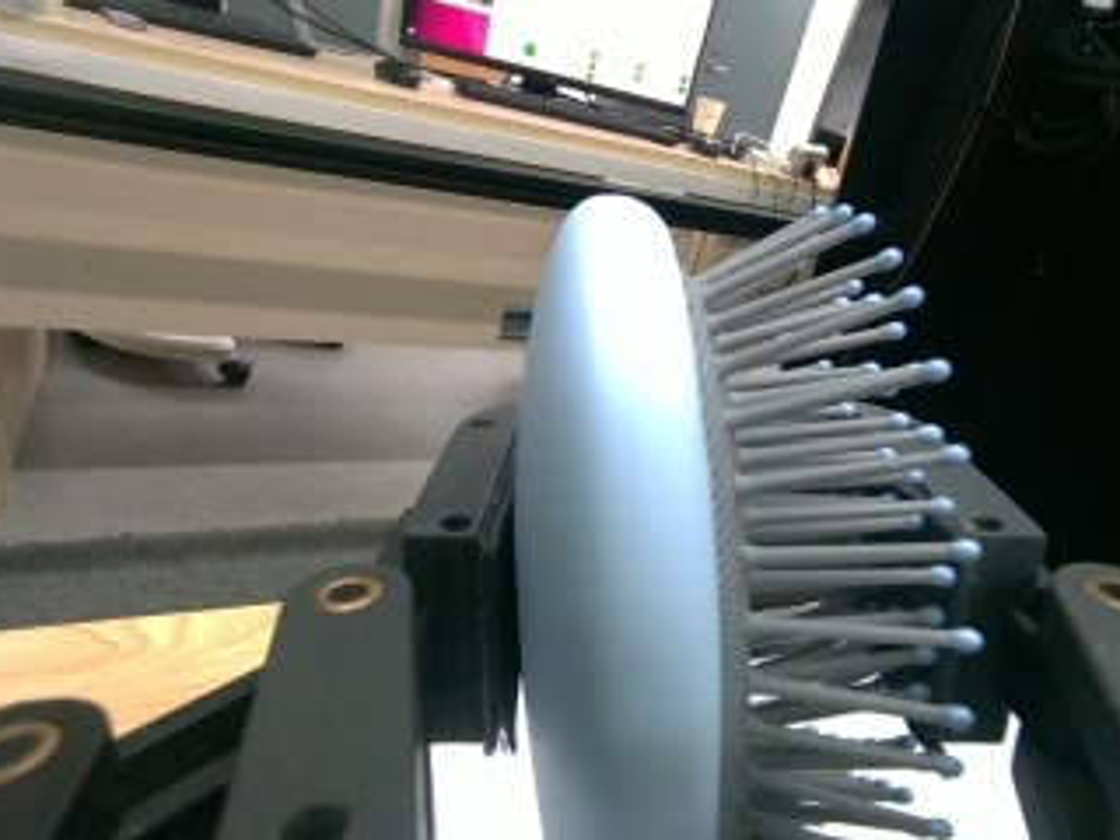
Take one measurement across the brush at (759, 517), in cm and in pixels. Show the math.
True span: about 4.8 cm
Edge pixels: (519, 517), (950, 517)
Span in the image = 950 - 519 = 431 px
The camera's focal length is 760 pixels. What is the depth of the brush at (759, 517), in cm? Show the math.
Distance = focal length * true span / span in the image = 760 * 4.8 / 431 = 8.5 cm
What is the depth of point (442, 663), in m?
0.08
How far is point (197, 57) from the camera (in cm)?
100.5
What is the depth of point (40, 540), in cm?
114.9
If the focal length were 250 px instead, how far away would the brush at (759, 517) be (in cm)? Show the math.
Distance = focal length * true span / span in the image = 250 * 4.8 / 431 = 2.8 cm
